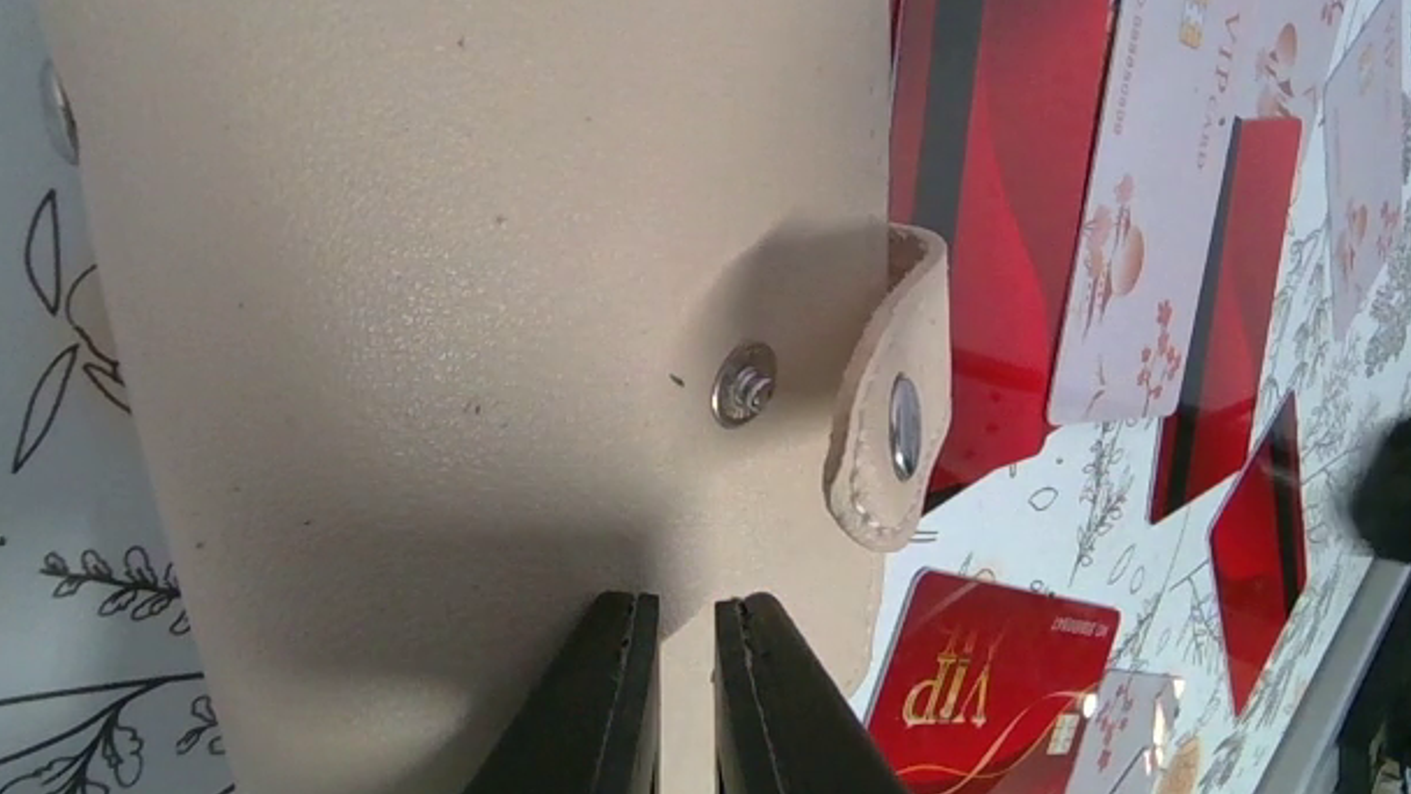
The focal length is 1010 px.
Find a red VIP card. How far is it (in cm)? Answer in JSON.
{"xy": [1210, 428], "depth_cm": 22.6}
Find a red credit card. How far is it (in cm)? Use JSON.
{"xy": [996, 660], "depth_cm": 17.7}
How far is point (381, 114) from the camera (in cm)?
6.6
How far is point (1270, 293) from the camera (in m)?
0.236
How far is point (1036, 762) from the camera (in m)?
0.197
